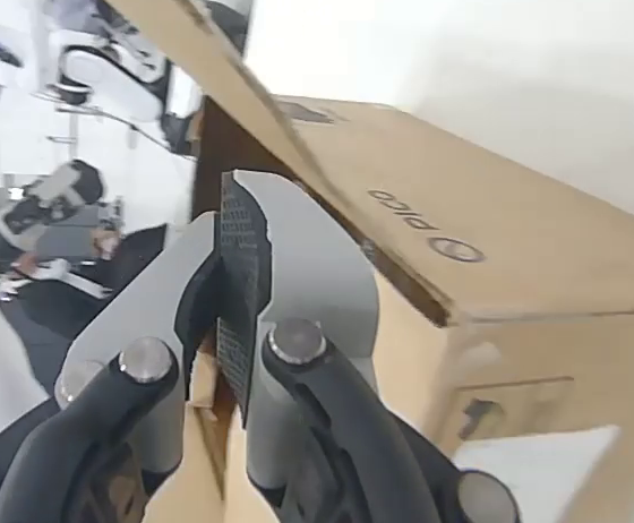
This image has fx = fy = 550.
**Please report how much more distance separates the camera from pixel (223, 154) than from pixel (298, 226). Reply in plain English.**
Pixel (223, 154) is 0.272 meters farther back.

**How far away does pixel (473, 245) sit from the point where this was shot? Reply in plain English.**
About 0.200 meters from the camera.

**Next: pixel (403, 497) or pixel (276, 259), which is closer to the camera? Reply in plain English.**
The nearer one is pixel (403, 497).

